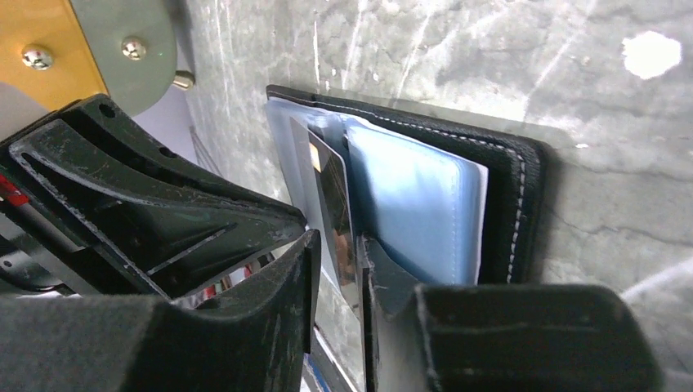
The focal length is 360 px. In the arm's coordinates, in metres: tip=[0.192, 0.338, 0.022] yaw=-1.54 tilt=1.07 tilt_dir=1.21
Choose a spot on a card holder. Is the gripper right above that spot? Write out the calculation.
Card holder: at (513, 155)
Going straight down, the gripper lands at: (345, 236)
Gap right in the image ≈ 0.063 m
Gap up in the image ≈ 0.060 m
Image right, in the arm's axes = (cos(yaw), sin(yaw)) = (cos(-1.54), sin(-1.54)) = (0.031, -1.000)
Image up, in the arm's axes = (-sin(yaw), cos(yaw)) = (1.000, 0.031)
Move = gap right · image right + gap up · image up = 0.063 · (0.031, -1.000) + 0.060 · (1.000, 0.031) = (0.062, -0.061) m
Goal = tip + move = (0.192, 0.338) + (0.062, -0.061) = (0.254, 0.277) m
Length of the move = √(0.062² + (-0.061)²) = 0.087 m
Lined up (within 0.02 m)? 0.087 ≥ 0.02, so no
